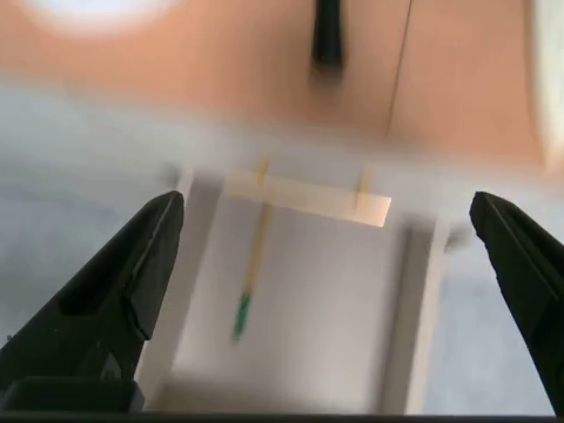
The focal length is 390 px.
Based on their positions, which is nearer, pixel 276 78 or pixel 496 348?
pixel 276 78

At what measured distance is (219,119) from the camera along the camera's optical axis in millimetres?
225

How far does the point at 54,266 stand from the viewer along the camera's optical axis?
990 mm

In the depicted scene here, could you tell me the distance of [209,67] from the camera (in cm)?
23.4

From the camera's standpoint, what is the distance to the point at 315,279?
22.29 inches

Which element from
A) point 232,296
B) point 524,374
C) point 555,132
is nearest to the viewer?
point 555,132

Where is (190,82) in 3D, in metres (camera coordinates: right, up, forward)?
(-0.054, 0.077, 0.232)

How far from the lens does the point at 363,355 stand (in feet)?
1.85

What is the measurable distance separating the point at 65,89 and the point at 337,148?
0.17 meters

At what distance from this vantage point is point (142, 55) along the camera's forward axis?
239mm

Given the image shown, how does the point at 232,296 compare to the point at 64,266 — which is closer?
the point at 232,296

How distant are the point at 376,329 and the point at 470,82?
430mm

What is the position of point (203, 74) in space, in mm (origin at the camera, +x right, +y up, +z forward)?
(-47, 82, 233)

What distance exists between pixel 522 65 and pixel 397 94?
79mm

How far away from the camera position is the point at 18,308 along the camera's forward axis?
97.6 cm

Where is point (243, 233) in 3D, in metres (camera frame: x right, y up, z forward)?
(-0.057, -0.033, 0.590)

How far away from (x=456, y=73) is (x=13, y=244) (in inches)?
44.61

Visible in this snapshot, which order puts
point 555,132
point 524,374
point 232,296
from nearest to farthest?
point 555,132 < point 232,296 < point 524,374

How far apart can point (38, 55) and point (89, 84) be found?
4.1 cm

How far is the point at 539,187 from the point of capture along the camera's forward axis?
0.20 meters

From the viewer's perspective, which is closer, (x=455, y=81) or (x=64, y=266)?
(x=455, y=81)

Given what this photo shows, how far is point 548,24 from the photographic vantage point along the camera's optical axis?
0.23 meters

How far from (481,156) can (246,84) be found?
0.14 metres
